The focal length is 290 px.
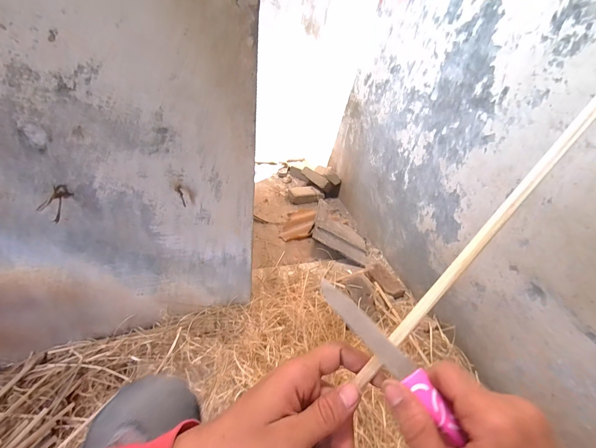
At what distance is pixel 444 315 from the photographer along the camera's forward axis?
1.083 m

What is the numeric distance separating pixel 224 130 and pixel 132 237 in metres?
0.368

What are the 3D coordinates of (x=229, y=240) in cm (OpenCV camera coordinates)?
(-20.4, 5.0, 86.3)

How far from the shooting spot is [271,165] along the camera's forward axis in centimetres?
206.3

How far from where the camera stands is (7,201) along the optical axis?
626 millimetres

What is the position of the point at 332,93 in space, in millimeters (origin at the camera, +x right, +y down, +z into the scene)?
(232, -889, 1990)

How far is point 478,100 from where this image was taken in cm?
90.8

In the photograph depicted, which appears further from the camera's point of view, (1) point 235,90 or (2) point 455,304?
(2) point 455,304

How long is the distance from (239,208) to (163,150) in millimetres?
236

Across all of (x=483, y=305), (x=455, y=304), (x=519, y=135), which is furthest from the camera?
(x=455, y=304)

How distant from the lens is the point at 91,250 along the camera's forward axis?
2.496ft

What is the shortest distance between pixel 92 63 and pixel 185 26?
0.590 ft

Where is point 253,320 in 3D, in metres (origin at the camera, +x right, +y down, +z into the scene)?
(-0.152, 0.334, 1.004)

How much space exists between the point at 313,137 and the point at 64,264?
163.7cm

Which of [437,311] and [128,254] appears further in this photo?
[437,311]

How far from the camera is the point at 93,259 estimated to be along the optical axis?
77.5 centimetres

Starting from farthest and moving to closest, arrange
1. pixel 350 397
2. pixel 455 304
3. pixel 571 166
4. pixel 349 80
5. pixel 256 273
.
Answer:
pixel 349 80 > pixel 256 273 > pixel 455 304 > pixel 571 166 > pixel 350 397

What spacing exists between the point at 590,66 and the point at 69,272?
1359 millimetres

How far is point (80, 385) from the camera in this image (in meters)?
0.823

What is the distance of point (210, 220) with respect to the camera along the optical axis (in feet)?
2.630

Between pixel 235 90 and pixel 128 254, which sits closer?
pixel 235 90

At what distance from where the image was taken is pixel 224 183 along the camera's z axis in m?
0.747

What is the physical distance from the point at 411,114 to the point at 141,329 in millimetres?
1263
